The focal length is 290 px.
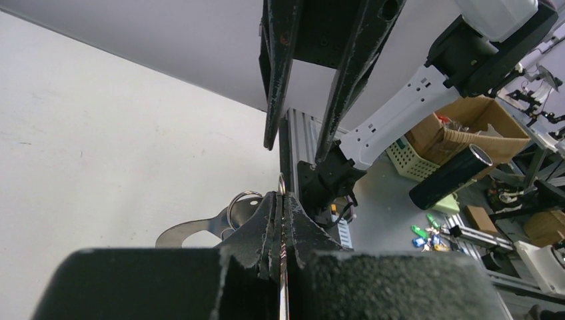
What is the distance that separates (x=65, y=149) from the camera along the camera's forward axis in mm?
431

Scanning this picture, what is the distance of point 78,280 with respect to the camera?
1.22 inches

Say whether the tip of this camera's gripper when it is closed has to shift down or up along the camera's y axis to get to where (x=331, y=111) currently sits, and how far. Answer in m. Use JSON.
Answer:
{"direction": "up", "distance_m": 0.046}

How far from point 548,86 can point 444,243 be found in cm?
285.5

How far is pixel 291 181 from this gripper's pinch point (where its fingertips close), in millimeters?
480

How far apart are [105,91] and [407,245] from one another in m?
0.72

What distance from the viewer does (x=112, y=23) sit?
59.3 centimetres

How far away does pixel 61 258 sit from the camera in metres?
0.34

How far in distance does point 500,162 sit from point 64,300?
1.02 meters

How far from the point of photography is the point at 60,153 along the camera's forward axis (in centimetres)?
42.4

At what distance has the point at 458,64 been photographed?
1.347 ft

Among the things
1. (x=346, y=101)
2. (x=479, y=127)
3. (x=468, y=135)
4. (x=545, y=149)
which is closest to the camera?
(x=346, y=101)

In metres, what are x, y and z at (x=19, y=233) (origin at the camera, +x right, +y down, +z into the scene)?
(-0.316, 0.084, 0.339)

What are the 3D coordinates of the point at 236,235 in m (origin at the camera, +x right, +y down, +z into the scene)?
(-0.015, 0.022, 0.089)

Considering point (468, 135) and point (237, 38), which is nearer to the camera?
point (237, 38)

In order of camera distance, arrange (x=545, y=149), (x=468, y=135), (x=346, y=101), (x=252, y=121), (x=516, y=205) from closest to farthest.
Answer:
(x=346, y=101) → (x=252, y=121) → (x=468, y=135) → (x=545, y=149) → (x=516, y=205)

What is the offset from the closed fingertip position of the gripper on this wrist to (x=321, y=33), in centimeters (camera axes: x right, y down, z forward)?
(2.4, -10.1, 3.5)

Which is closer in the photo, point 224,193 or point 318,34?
point 318,34

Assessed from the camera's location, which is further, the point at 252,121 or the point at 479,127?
the point at 479,127

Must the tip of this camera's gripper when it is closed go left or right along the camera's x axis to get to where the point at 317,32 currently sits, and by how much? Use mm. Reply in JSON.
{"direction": "right", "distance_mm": 21}

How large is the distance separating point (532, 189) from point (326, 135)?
3.93m

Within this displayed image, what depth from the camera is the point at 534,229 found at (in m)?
3.21

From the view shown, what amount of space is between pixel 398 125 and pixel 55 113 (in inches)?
22.00

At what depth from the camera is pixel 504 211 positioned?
322.7cm

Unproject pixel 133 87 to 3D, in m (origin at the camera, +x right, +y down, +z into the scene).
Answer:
(-0.309, -0.152, 0.580)

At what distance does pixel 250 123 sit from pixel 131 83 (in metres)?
0.26

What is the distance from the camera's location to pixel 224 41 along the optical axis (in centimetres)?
63.8
